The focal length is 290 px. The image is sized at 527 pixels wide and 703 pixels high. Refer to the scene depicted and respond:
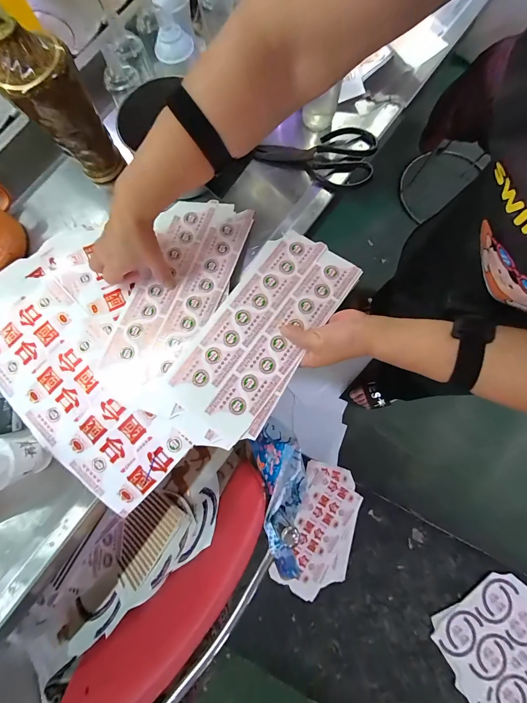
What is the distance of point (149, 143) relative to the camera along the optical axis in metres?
0.277

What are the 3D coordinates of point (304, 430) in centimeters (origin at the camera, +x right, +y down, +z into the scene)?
(13.5, 25.9, 98.1)

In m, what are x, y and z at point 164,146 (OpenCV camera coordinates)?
(-0.100, -0.208, 0.279)

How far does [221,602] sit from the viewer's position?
1.136 ft

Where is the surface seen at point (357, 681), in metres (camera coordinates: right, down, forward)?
(0.247, 0.869, 0.809)

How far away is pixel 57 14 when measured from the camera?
50.1cm

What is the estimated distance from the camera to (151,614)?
16.28 inches

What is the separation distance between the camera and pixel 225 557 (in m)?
0.369

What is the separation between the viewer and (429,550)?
2.899ft

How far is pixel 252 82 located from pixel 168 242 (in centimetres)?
24.7

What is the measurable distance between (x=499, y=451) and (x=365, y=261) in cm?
82.2

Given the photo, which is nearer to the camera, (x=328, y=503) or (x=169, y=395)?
(x=169, y=395)

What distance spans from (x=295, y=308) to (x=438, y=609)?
1.013 m

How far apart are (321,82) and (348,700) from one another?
128.2 cm

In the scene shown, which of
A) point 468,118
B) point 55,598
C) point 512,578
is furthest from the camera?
point 512,578

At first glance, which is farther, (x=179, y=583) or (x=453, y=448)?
(x=453, y=448)

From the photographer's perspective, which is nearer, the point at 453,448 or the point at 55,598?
the point at 55,598

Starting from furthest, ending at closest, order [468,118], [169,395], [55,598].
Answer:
[468,118]
[55,598]
[169,395]

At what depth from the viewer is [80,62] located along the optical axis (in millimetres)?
456

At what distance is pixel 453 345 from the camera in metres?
0.304

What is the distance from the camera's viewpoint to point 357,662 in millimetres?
815

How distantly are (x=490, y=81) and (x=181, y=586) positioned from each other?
4.269 feet

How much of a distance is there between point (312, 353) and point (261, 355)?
66 millimetres
